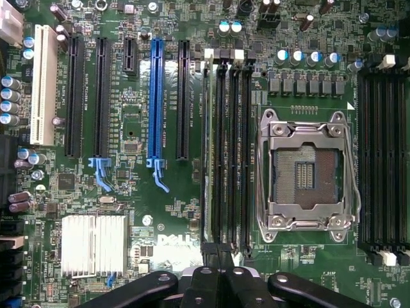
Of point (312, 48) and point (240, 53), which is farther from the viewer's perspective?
point (312, 48)

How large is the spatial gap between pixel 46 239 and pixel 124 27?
0.572 ft

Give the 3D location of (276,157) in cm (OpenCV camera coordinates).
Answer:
(5.6, 0.0, 19.6)

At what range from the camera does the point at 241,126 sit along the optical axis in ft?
0.65

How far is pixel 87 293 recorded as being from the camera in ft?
0.62

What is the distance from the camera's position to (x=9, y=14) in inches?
6.99

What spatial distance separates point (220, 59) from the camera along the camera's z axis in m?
0.18

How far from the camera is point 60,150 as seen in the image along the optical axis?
7.58 inches

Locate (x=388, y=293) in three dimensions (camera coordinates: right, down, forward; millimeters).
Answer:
(148, 110, 200)

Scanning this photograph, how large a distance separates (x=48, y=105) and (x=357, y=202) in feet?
0.81

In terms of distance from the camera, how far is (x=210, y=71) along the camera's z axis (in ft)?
0.63

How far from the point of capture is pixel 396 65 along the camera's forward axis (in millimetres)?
192

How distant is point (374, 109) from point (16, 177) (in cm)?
28.4

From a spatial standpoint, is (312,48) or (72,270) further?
(312,48)

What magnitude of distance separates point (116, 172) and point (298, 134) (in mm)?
142

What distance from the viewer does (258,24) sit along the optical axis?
0.654 ft

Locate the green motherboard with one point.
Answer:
[160, 212]
